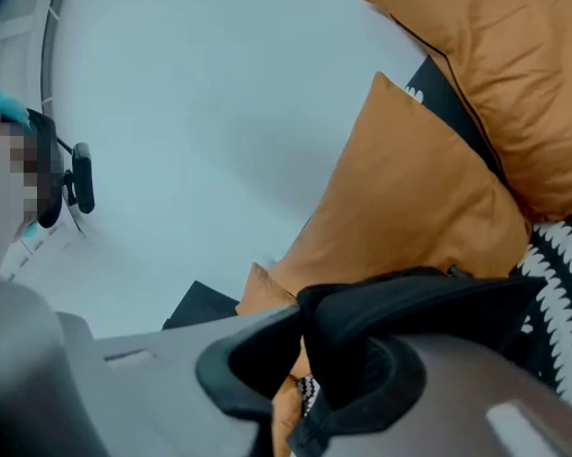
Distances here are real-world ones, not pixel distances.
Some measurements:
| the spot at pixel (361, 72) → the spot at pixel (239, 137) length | 34.0cm. |
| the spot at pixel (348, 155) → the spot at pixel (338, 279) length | 22.6cm. |
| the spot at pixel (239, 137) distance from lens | 43.4cm. |
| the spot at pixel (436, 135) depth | 15.7cm. |
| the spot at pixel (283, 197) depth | 51.1cm. |
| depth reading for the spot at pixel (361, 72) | 25.0cm. |
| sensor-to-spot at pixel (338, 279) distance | 31.0cm. |
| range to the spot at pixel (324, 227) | 29.5cm. |
